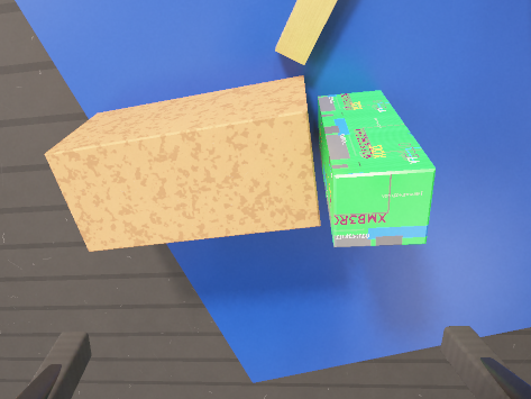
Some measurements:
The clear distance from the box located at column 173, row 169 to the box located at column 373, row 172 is 4 mm.
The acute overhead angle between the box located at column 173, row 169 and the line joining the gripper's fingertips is 11°.
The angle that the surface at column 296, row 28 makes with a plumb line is 90°.
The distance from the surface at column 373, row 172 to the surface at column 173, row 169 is 94 mm.
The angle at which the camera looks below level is 62°.
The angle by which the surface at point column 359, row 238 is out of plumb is 90°.
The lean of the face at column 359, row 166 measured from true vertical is 0°.
